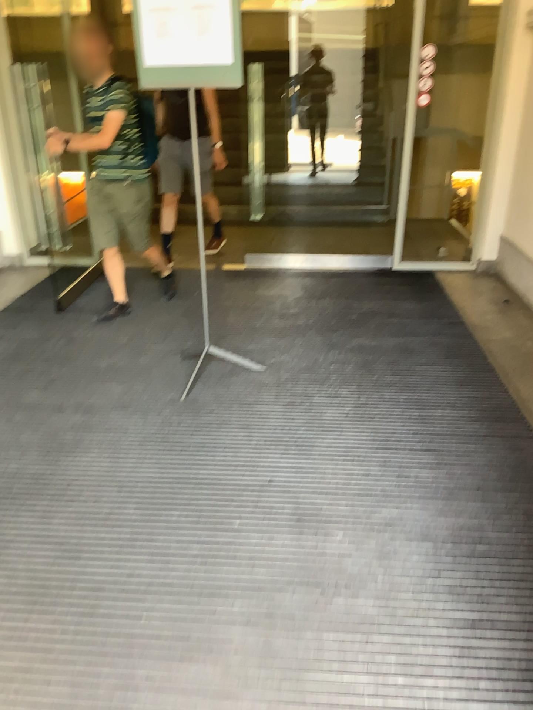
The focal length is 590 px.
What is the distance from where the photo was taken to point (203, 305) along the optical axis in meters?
3.18

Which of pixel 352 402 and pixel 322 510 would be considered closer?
pixel 322 510

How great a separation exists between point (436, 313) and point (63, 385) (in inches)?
94.1

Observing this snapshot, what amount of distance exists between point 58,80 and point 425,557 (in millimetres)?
3410

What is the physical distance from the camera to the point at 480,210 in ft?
15.5

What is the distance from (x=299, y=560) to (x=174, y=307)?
2.47 m

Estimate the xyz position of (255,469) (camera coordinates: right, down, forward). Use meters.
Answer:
(-0.04, 0.49, 2.41)

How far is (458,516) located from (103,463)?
1.41 metres

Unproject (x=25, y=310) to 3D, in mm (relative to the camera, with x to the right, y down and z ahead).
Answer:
(-1656, -252, 4086)

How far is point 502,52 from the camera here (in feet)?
14.0

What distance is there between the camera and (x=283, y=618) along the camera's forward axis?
1736 millimetres

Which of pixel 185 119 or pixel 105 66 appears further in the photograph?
pixel 185 119

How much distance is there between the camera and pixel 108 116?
3.72 metres

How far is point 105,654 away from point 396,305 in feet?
9.98

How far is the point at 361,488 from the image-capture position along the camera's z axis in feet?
7.48

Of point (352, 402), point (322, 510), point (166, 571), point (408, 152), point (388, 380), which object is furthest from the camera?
point (408, 152)

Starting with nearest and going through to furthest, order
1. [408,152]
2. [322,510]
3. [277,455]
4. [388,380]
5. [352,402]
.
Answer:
[322,510] → [277,455] → [352,402] → [388,380] → [408,152]

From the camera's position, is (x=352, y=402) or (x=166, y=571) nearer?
(x=166, y=571)

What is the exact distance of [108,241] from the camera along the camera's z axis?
3.87 meters

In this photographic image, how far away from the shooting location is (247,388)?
3031 mm

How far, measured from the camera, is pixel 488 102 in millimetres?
4453

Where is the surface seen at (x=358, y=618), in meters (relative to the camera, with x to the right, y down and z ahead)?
(0.27, 0.79, 1.73)

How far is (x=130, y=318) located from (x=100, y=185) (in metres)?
0.87
